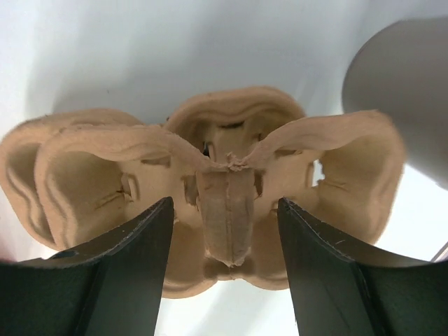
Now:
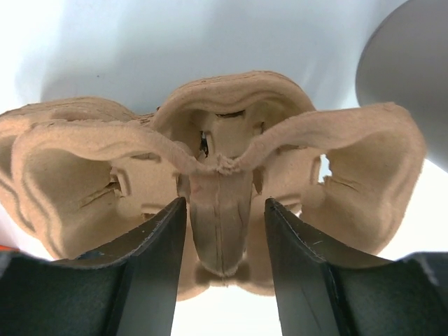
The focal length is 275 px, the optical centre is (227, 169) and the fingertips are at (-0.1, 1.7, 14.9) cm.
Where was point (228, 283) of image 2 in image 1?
[235, 276]
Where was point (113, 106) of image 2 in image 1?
[126, 117]
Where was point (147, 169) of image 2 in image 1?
[156, 174]
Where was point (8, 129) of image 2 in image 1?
[28, 136]
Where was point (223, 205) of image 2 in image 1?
[233, 199]
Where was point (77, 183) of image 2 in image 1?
[92, 186]
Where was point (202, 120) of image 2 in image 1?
[205, 132]
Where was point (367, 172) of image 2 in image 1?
[355, 174]
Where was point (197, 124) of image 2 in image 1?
[200, 136]
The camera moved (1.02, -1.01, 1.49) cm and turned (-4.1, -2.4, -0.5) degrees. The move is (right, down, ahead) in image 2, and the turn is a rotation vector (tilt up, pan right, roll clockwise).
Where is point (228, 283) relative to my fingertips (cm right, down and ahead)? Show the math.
Match in image 1: (235, 276)
Lens distortion: small
With the camera's turn undone = (235, 276) rotated by (4.1, 2.4, 0.5) degrees = (245, 254)
Parallax in y = 254 - 283 = -29 px
Pixels from centre = 254 - 169 = 85 px
Depth = (focal length · move down - pixels from centre · move ahead) / parallax = (275 · (-1.01) - 85 · 1.49) / (-29) = (-277.75 - 126.65) / (-29) = -404.4 / (-29) = 13.9 cm
Right of the camera = (x - centre x) · depth / focal length = (228 - 227) · 13.9 / 275 = 0.1 cm
Down from the camera = (y - centre y) · depth / focal length = (283 - 169) · 13.9 / 275 = 5.8 cm
From the fingertips = (right, down, depth) - fingertips = (0.1, 5.8, 13.9) - (-0.1, 1.7, 14.9) = (0.2, 4.1, -1.0) cm
If I closed now, would that point be between the fingertips? no
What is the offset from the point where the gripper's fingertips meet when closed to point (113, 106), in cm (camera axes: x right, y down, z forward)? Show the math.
Match in image 1: (126, 117)
Lens distortion: small
With the camera's turn undone = (126, 117) rotated by (4.1, 2.4, 0.5) degrees = (138, 96)
Parallax in x = 138 - 113 = 25 px
Pixels from centre = 138 - 227 = -89 px
Depth = (focal length · move right - pixels from centre · move ahead) / parallax = (275 · 1.02 - (-89) · 1.49) / 25 = (280.5 - (-132.61)) / 25 = 413.11 / 25 = 16.5 cm
Right of the camera = (x - centre x) · depth / focal length = (113 - 227) · 16.5 / 275 = -6.8 cm
Down from the camera = (y - centre y) · depth / focal length = (106 - 169) · 16.5 / 275 = -3.8 cm
From the fingertips = (right, down, depth) - fingertips = (-6.8, -3.8, 16.5) - (-0.1, 1.7, 14.9) = (-6.7, -5.5, 1.6) cm
If I closed now, would that point be between the fingertips? no
